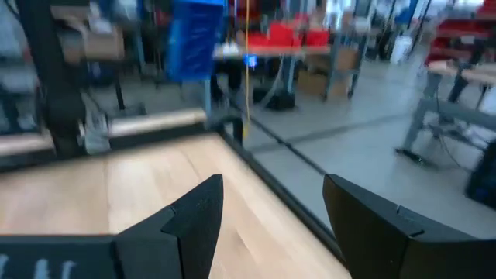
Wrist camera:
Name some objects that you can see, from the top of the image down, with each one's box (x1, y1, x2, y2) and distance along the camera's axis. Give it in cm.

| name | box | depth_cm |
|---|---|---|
| red plastic bin | [268, 22, 301, 46] | 271.3 |
| red plastic bin | [306, 30, 329, 46] | 289.2 |
| red plastic bin | [248, 33, 269, 48] | 264.9 |
| cardboard box | [297, 47, 357, 96] | 360.2 |

